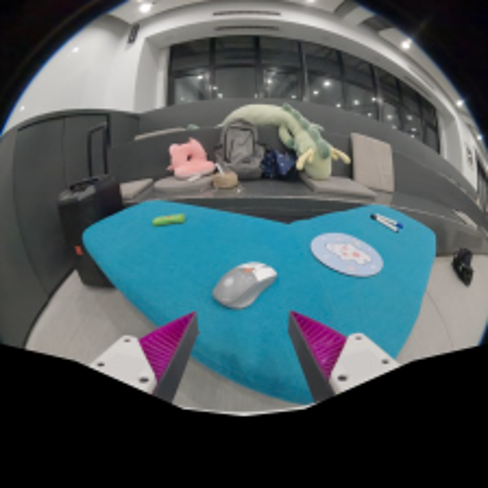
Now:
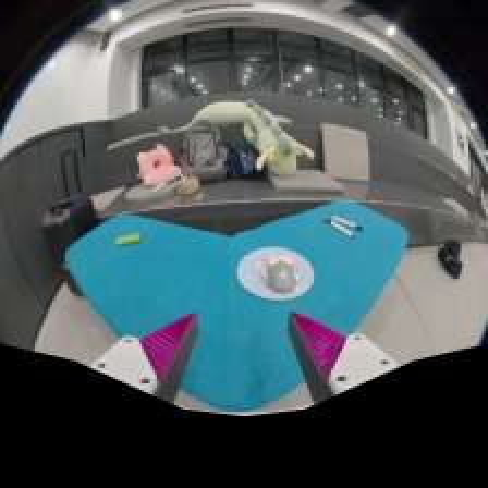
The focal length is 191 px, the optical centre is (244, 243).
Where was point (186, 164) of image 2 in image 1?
[222, 159]
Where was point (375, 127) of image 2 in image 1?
[396, 140]
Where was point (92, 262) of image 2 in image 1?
[121, 240]
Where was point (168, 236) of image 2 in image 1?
[217, 219]
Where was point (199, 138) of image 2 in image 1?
[236, 135]
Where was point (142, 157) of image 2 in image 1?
[175, 149]
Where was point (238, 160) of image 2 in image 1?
[275, 160]
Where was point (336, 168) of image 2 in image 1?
[365, 177]
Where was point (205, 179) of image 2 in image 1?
[242, 176]
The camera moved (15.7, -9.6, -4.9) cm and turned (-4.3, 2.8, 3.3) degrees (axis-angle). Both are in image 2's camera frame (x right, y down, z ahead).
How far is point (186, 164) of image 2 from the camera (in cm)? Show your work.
Same point in image 1: (222, 159)
Lens distortion: too large to triangulate
Depth ≈ 119.0 cm
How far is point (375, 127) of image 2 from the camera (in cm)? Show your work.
Same point in image 1: (396, 140)
Lens distortion: too large to triangulate
Depth ≈ 156.9 cm
